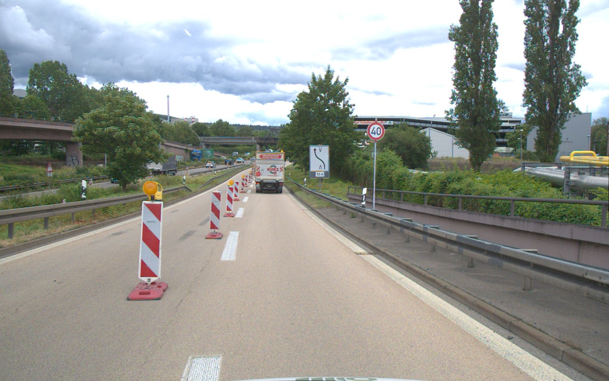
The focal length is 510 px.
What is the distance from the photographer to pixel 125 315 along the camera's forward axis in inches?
241

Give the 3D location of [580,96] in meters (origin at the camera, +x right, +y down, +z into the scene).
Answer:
(32.72, -10.45, 61.90)

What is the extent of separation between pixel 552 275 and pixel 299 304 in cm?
313

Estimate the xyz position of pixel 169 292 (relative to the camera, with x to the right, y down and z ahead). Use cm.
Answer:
(-204, 146, 746)

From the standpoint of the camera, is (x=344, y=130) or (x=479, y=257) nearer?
(x=479, y=257)

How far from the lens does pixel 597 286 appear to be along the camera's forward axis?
524 centimetres

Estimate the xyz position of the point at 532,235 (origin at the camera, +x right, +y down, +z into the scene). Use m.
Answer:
(3.85, 0.79, 8.83)

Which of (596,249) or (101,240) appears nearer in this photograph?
(596,249)

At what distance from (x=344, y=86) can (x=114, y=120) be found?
29039mm

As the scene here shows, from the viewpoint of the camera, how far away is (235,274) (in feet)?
29.6

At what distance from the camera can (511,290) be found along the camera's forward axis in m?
7.15

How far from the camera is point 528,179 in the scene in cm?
3127

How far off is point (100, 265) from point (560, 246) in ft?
26.5

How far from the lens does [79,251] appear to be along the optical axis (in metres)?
11.5

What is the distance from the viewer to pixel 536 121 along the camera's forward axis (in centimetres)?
6294

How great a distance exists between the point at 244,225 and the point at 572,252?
40.8 ft

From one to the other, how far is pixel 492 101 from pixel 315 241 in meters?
54.3

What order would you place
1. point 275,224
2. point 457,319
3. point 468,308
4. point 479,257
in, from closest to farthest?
point 457,319 → point 468,308 → point 479,257 → point 275,224

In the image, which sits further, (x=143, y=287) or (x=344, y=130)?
(x=344, y=130)

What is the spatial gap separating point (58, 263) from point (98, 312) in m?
4.06

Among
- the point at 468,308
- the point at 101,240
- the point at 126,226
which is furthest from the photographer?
the point at 126,226

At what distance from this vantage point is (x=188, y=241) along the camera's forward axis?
13.7 meters

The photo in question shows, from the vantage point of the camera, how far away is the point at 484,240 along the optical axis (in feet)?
29.2
